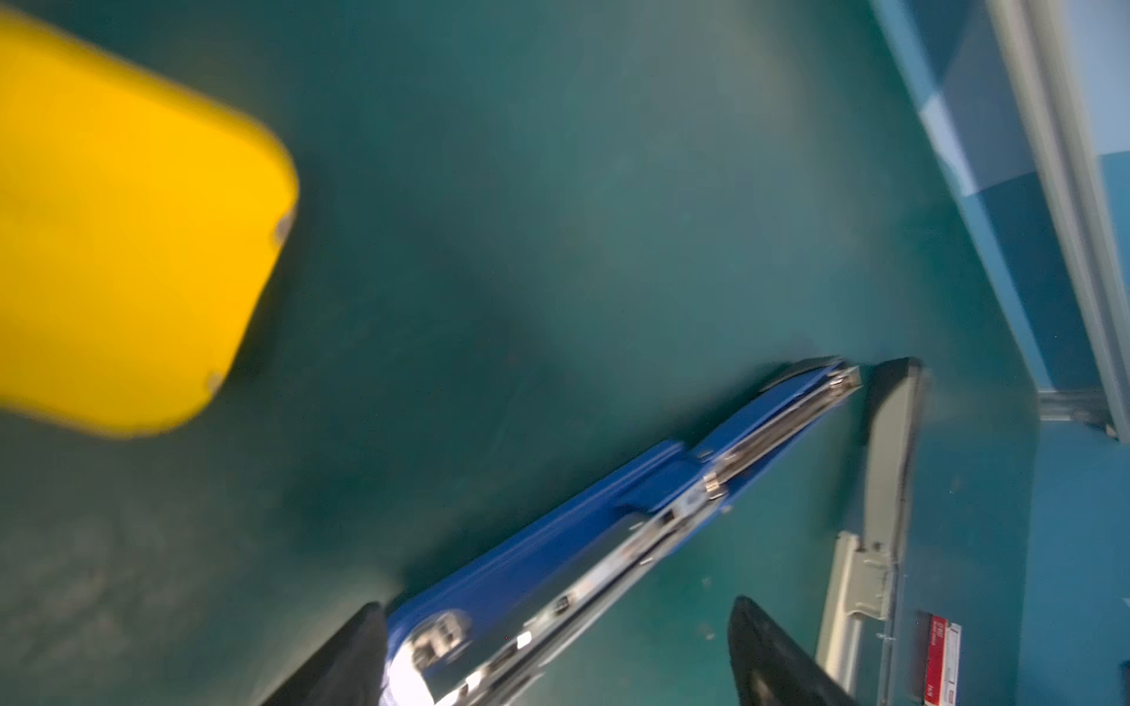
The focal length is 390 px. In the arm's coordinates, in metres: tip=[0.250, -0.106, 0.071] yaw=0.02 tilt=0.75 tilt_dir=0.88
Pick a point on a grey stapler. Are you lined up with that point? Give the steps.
Grey stapler: pixel (890, 464)
Spot straight below the gripper: (464, 548)
Gap right in the image ≈ 0.292 m
Gap up in the image ≈ 0.016 m
Image right, in the arm's axes = (cos(yaw), sin(yaw)) = (cos(0.02), sin(0.02)) = (1.000, 0.020)
Image up, in the arm's axes = (-sin(yaw), cos(yaw)) = (-0.020, 1.000)
Move = gap right × image right + gap up × image up = 0.292 × (1.000, 0.020) + 0.016 × (-0.020, 1.000) = (0.292, 0.022) m
New position = tip + move = (0.250, -0.106) + (0.292, 0.022) = (0.542, -0.084) m
Length of the move = √(0.292² + 0.022²) = 0.293 m
Lined up (within 0.02 m)? 0.293 ≥ 0.02, so no
